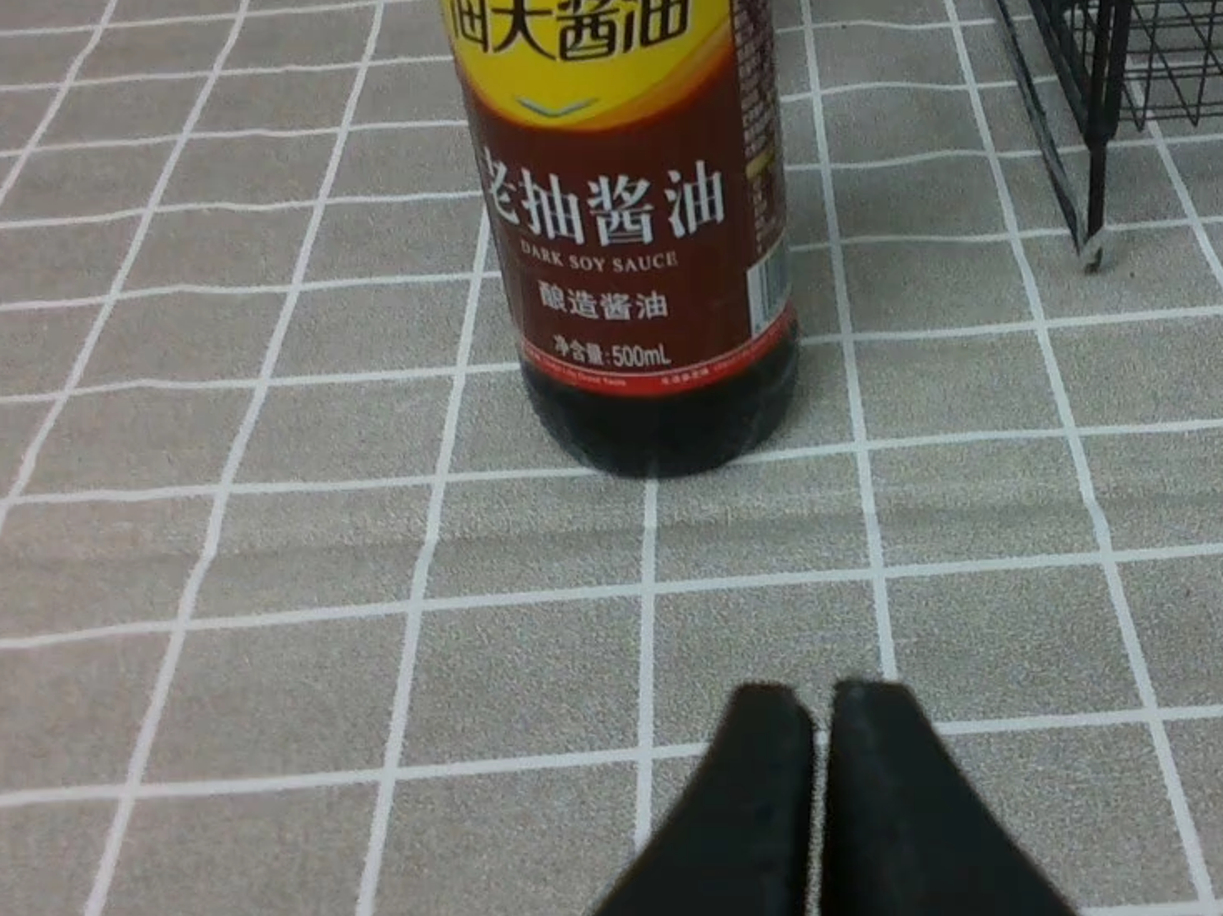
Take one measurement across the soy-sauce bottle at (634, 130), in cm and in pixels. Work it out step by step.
True size ~ 6.1 cm
Edge pixels: (472, 142), (778, 120)
Apparent size = sqrt((778 - 472)**2 + (142 - 120)**2) = 307 px
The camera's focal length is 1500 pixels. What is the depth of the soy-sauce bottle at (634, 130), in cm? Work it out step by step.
Depth = focal length * true size / apparent size = 1500 * 6.1 / 307 = 29.8 cm
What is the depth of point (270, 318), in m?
0.41
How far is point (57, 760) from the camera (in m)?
0.31
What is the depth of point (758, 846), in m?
0.09
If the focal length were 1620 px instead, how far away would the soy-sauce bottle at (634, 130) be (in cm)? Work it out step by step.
Depth = focal length * true size / apparent size = 1620 * 6.1 / 307 = 32.2 cm
